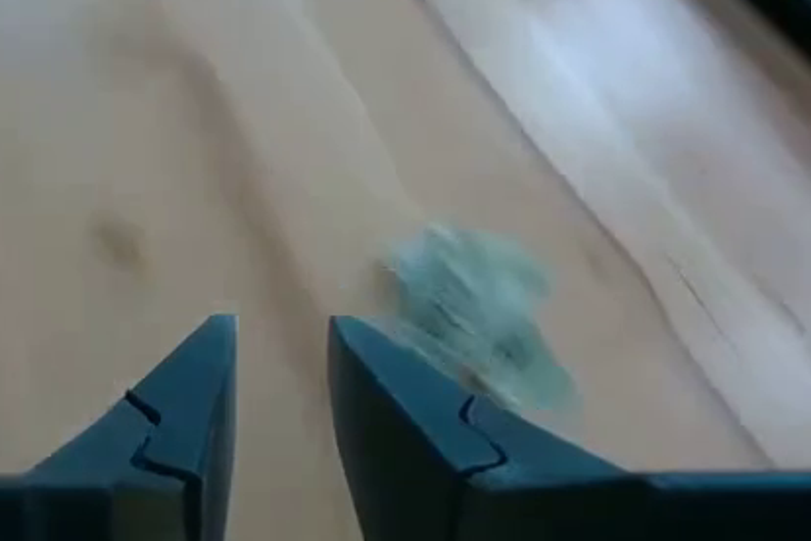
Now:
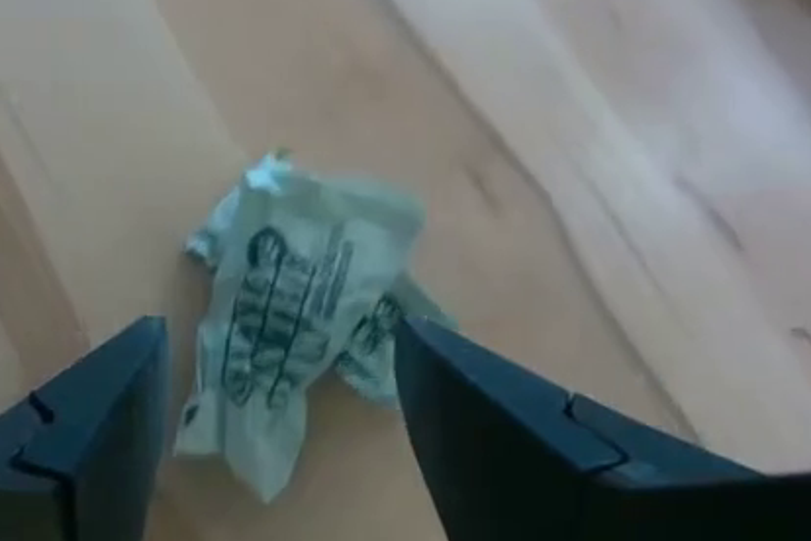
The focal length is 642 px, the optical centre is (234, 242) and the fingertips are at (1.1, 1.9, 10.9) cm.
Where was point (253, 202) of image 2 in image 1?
[435, 247]
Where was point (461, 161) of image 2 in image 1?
[581, 249]
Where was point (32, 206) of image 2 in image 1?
[291, 231]
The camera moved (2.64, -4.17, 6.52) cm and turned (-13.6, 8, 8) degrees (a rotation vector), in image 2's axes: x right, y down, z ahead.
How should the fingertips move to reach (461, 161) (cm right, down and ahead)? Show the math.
Match in image 1: (581, 249)
Lens distortion: small
Corrected for the turn = (581, 249) rotated by (13.6, -8, -8) degrees = (469, 57)
Shift in y = 57 - 161 = -104 px
Pixels from centre = 57 - 242 = -185 px
Depth = (focal length · move down - pixels from centre · move ahead) / shift = (642 · (-4.17) - (-185) · 6.52) / (-104) = (-2677.14 - (-1206.2)) / (-104) = -1470.94 / (-104) = 14.1 cm
Right of the camera = (x - centre x) · depth / focal length = (461 - 234) · 14.1 / 642 = 5.0 cm
Down from the camera = (y - centre y) · depth / focal length = (161 - 242) · 14.1 / 642 = -1.8 cm
Offset = (right, down, depth) - fingertips = (5.0, -1.8, 14.1) - (1.1, 1.9, 10.9) = (3.9, -3.7, 3.2) cm
Between the fingers? no
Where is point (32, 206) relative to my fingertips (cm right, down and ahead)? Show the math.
Match in image 1: (291, 231)
Lens distortion: small
Corrected for the turn = (291, 231) rotated by (13.6, -8, -8) degrees = (188, 74)
Shift in x = 188 - 32 = 156 px
Pixels from centre = 188 - 234 = -46 px
Depth = (focal length · move right - pixels from centre · move ahead) / shift = (642 · 2.64 - (-46) · 6.52) / 156 = (1694.88 - (-299.92)) / 156 = 1994.8 / 156 = 12.8 cm
Right of the camera = (x - centre x) · depth / focal length = (32 - 234) · 12.8 / 642 = -4.0 cm
Down from the camera = (y - centre y) · depth / focal length = (206 - 242) · 12.8 / 642 = -0.7 cm
Offset = (right, down, depth) - fingertips = (-4.0, -0.7, 12.8) - (1.1, 1.9, 10.9) = (-5.1, -2.6, 1.9) cm
Between the fingers? no
